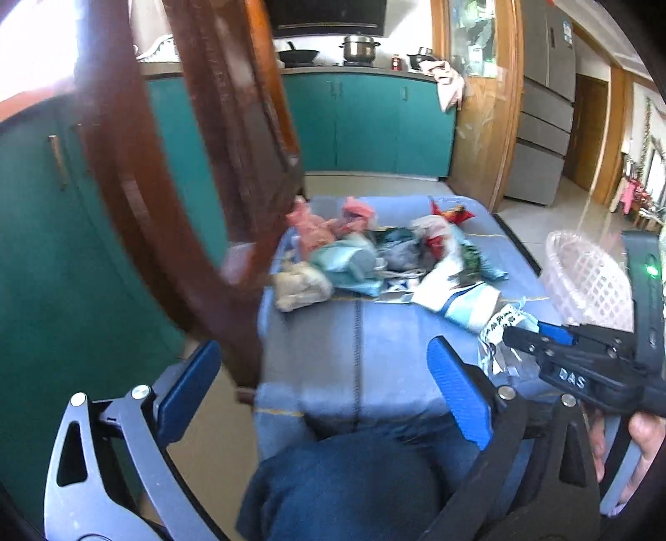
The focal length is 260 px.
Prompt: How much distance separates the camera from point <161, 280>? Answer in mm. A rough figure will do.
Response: 117

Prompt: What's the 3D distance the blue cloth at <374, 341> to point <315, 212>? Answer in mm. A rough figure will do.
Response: 283

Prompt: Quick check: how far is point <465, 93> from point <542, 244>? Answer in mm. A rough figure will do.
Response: 1087

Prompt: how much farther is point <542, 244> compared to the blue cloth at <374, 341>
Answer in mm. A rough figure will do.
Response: 882

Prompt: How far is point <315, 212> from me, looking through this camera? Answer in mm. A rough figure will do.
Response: 462

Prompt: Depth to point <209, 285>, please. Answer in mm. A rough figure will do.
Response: 149

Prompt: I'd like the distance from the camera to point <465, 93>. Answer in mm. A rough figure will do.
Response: 1185

